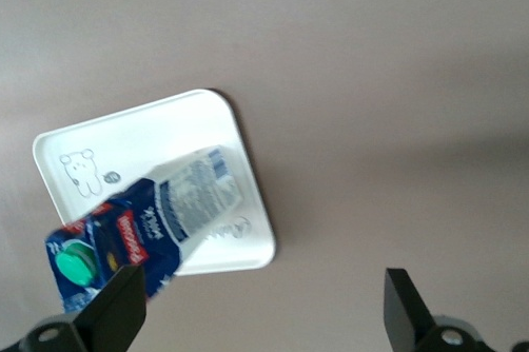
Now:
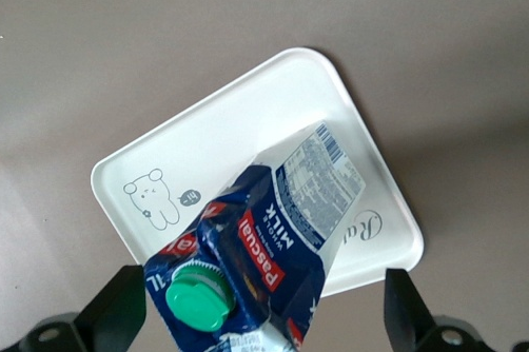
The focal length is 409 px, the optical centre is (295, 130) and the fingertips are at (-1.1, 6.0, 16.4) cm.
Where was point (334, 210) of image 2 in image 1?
[204, 215]
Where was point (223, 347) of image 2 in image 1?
[88, 295]
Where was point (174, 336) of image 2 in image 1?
[57, 282]
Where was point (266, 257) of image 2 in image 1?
[137, 243]
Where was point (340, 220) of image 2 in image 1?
[207, 223]
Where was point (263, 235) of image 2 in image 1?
[139, 228]
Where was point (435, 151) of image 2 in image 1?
[294, 185]
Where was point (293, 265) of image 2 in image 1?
[157, 251]
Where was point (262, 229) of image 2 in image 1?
[139, 223]
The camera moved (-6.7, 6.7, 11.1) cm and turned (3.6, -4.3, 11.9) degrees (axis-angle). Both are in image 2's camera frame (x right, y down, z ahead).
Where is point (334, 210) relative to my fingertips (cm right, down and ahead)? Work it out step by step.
Match in image 1: (204, 215)
Lens distortion: small
Corrected for the turn = (204, 215) rotated by (-3.6, 4.3, -11.9) degrees = (256, 255)
Disparity in x = 256 - 334 = -78 px
Pixels from centre = 256 - 295 = -39 px
Depth = (focal length * move right - pixels from centre * move ahead) / disparity = (409 * (-6.7) - (-39) * 11.1) / (-78) = (-2740.3 - (-432.9)) / (-78) = -2307.4 / (-78) = 29.6 cm
Right of the camera = (x - centre x) * depth / focal length = (334 - 295) * 29.6 / 409 = 2.8 cm
Down from the camera = (y - centre y) * depth / focal length = (210 - 130) * 29.6 / 409 = 5.8 cm
From the fingertips = (right, down, depth) - fingertips = (2.8, 5.8, 29.6) - (-1.1, 6.0, 16.4) = (3.9, -0.2, 13.2) cm
Between the fingers? no
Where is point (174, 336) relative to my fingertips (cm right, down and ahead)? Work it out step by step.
Match in image 1: (57, 282)
Lens distortion: small
Corrected for the turn = (57, 282) rotated by (-3.6, 4.3, -11.9) degrees = (128, 348)
Disparity in x = 128 - 174 = -46 px
Pixels from centre = 128 - 295 = -167 px
Depth = (focal length * move right - pixels from centre * move ahead) / disparity = (409 * (-6.7) - (-167) * 11.1) / (-46) = (-2740.3 - (-1853.7)) / (-46) = -886.6 / (-46) = 19.3 cm
Right of the camera = (x - centre x) * depth / focal length = (174 - 295) * 19.3 / 409 = -5.7 cm
Down from the camera = (y - centre y) * depth / focal length = (336 - 130) * 19.3 / 409 = 9.7 cm
From the fingertips = (right, down, depth) - fingertips = (-5.7, 9.7, 19.3) - (-1.1, 6.0, 16.4) = (-4.6, 3.7, 2.9) cm
Between the fingers? no
